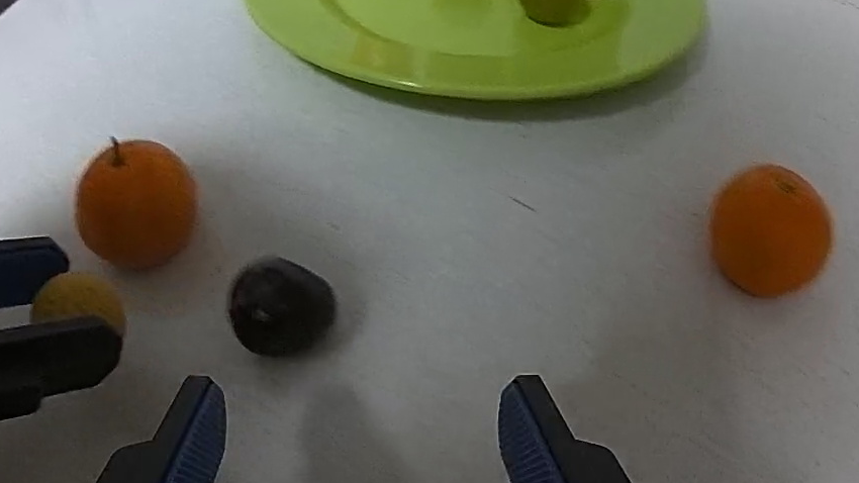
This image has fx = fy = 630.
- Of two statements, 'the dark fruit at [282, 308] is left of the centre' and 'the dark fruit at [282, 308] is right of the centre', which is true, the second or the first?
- The first
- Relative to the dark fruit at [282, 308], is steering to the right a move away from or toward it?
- Away from
